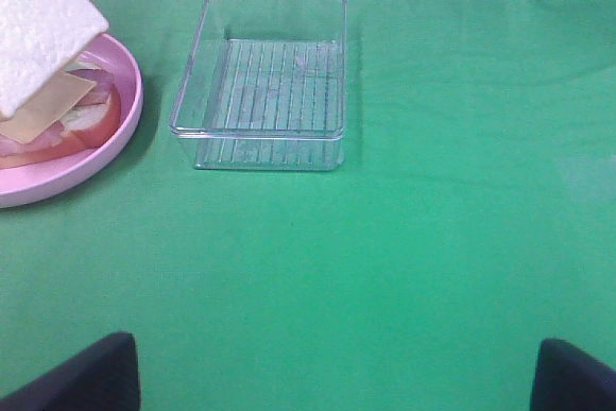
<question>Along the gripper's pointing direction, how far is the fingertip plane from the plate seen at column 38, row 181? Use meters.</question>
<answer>0.308 meters.</answer>
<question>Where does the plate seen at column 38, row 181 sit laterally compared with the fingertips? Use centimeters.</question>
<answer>22.8 centimeters to the left.</answer>
